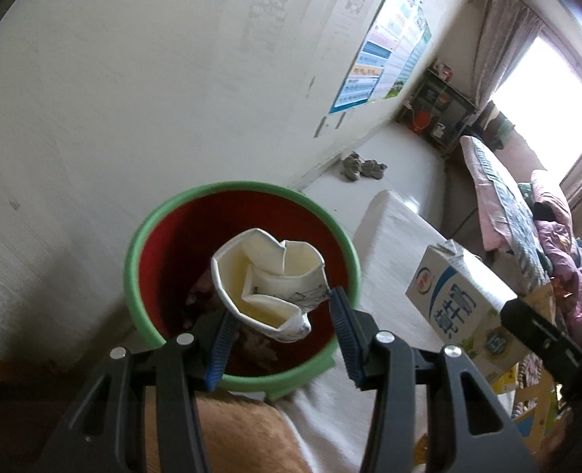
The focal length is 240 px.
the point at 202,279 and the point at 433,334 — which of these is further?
the point at 202,279

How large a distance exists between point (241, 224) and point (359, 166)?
1.010m

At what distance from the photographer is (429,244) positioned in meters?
0.391

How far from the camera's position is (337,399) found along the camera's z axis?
0.661 ft

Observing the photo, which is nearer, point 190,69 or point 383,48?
point 190,69

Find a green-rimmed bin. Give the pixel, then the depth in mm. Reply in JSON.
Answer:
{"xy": [172, 261], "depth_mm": 289}

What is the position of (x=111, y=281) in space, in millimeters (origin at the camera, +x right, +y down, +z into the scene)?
(-344, 89, 355)

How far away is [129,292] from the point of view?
0.542 ft

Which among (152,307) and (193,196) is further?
(193,196)

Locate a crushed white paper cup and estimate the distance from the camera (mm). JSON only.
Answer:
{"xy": [266, 284], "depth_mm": 89}

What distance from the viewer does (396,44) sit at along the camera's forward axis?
2.166 ft

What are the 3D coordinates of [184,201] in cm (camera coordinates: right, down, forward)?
(-12.6, -4.2, 25.9)

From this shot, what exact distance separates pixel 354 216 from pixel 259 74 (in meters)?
0.816

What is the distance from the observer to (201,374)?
0.208ft

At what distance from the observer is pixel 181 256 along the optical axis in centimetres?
30.9

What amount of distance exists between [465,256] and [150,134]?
361mm

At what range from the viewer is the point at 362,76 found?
66.6cm

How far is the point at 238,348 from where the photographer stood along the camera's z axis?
340mm

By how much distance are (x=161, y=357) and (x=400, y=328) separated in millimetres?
295
